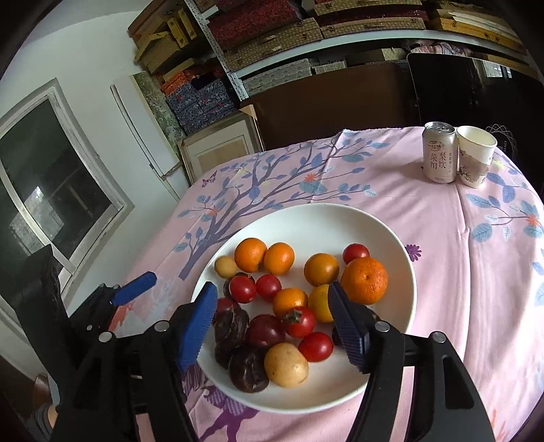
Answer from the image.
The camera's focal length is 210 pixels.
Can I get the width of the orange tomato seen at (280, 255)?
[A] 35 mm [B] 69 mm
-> [A] 35 mm
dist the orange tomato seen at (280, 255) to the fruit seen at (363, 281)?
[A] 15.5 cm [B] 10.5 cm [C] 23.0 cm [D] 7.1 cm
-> [B] 10.5 cm
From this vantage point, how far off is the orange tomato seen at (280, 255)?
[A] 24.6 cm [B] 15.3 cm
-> [A] 24.6 cm
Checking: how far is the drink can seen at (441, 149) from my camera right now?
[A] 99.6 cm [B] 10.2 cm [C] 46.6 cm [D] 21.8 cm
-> [D] 21.8 cm
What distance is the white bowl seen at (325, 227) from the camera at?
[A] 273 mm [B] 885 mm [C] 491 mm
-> [A] 273 mm
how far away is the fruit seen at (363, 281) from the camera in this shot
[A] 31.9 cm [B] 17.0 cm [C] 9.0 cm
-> [B] 17.0 cm
